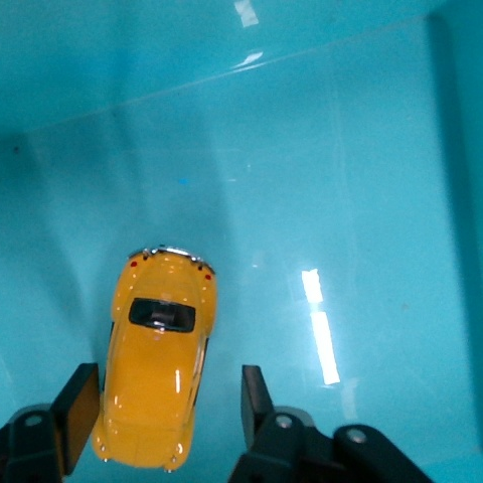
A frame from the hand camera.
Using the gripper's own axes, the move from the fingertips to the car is 0.6cm left, 1.7cm up and 1.2cm back.
